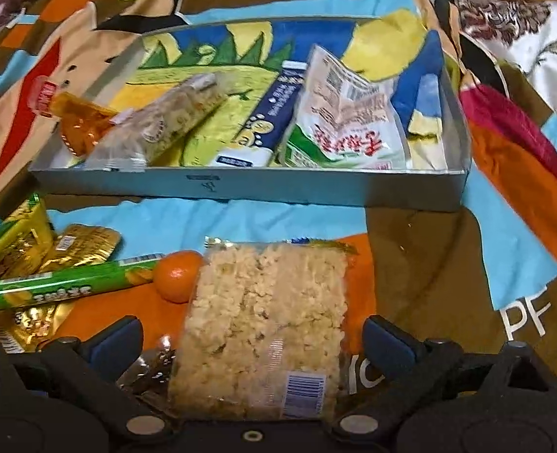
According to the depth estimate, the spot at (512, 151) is 0.21 m from the camera.
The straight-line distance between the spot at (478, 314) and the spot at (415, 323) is 0.04 m.
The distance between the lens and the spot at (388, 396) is 0.07 m.
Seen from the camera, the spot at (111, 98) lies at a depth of 0.37 m.
